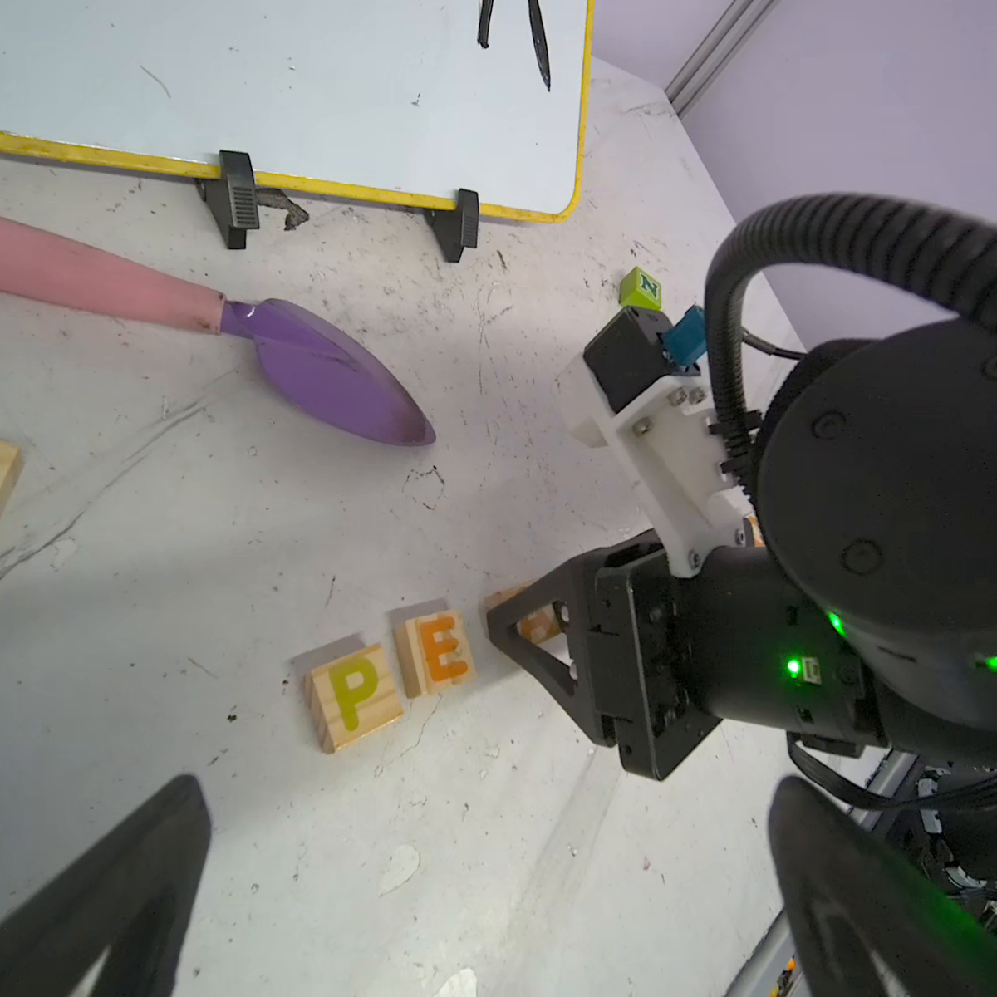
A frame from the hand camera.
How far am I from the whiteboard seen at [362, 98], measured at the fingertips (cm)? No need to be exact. 33 centimeters.
